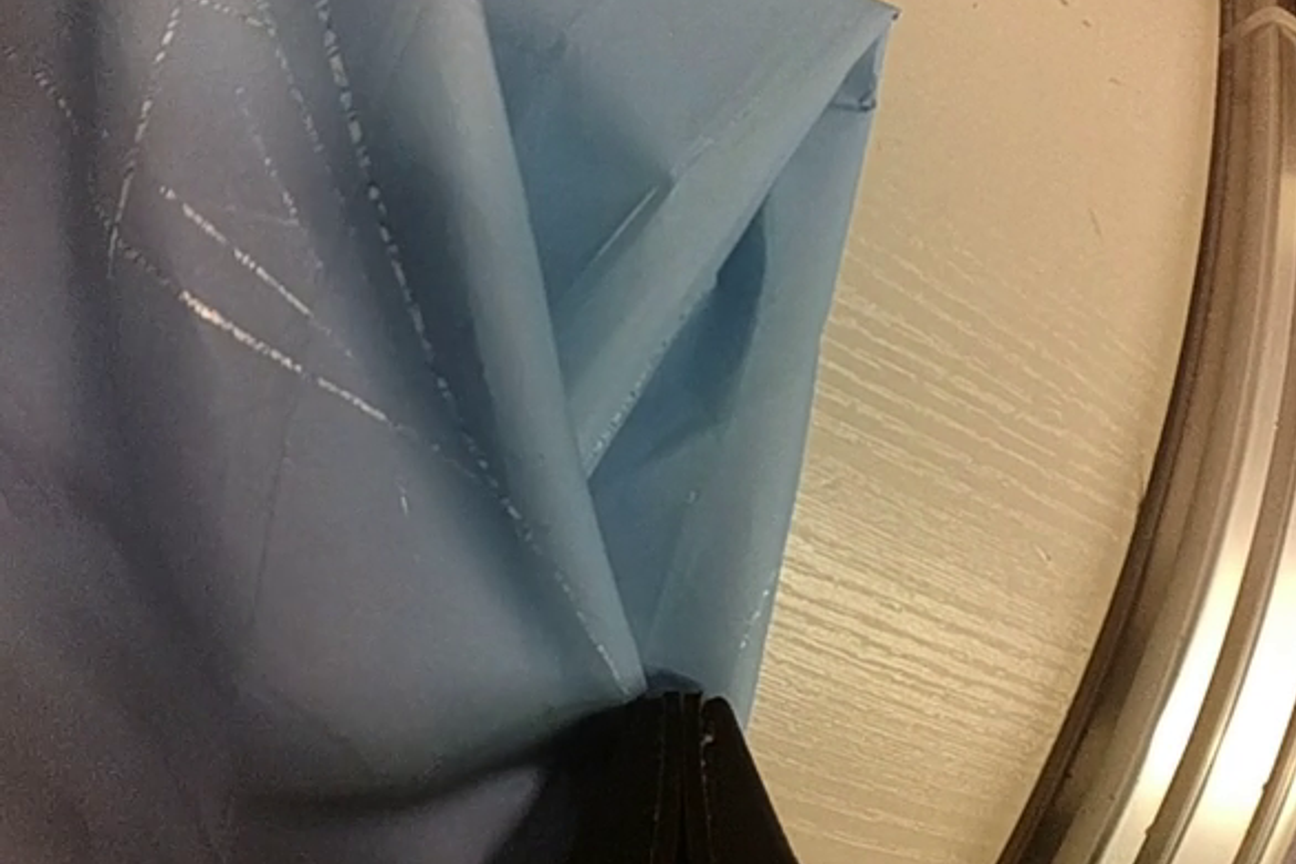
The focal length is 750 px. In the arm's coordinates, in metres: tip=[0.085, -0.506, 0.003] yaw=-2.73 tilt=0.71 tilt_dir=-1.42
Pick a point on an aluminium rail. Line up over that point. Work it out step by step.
Aluminium rail: at (1250, 491)
Going straight down, the gripper lands at: (691, 723)
Gap right in the image: about 0.103 m
Gap up in the image: about 0.027 m
Image right, in the arm's axes = (cos(yaw), sin(yaw)) = (cos(-2.73), sin(-2.73)) = (-0.916, -0.400)
Image up, in the arm's axes = (-sin(yaw), cos(yaw)) = (0.400, -0.916)
Move = gap right * image right + gap up * image up = 0.103 * (-0.916, -0.400) + 0.027 * (0.400, -0.916) = (-0.084, -0.066) m
Target = tip + move = (0.085, -0.506) + (-0.084, -0.066) = (0.001, -0.572) m
Length of the move = sqrt((-0.084)^2 + (-0.066)^2) = 0.107 m
Lined up before the move (within 0.02 m)? 0.107 >= 0.02, so no
